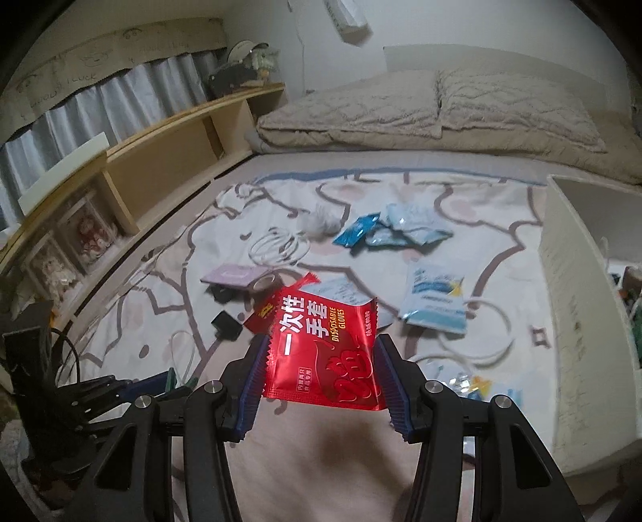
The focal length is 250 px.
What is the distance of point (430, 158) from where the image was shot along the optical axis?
60.7 centimetres

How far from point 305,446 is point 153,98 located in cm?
130.4

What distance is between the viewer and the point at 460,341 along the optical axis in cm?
20.1

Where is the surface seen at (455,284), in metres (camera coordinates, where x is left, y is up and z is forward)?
(-0.138, -0.008, 0.234)

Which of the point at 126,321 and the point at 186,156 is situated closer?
the point at 126,321

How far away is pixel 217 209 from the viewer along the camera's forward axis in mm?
543

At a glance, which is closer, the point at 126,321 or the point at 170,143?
the point at 126,321

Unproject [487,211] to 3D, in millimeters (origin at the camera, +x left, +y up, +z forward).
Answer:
(-271, 108, 336)

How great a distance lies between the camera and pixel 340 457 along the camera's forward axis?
15.4 centimetres

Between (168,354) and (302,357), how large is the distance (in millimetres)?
259

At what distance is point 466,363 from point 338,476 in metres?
0.138

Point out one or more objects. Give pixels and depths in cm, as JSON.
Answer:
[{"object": "red sachet", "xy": [327, 349], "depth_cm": 11.4}]

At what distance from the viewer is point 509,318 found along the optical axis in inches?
7.89

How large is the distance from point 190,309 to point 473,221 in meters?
0.453

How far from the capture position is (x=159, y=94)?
0.721 meters

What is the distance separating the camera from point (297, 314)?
0.403ft

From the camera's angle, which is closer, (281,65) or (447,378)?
(447,378)

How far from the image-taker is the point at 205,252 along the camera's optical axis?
43.6cm
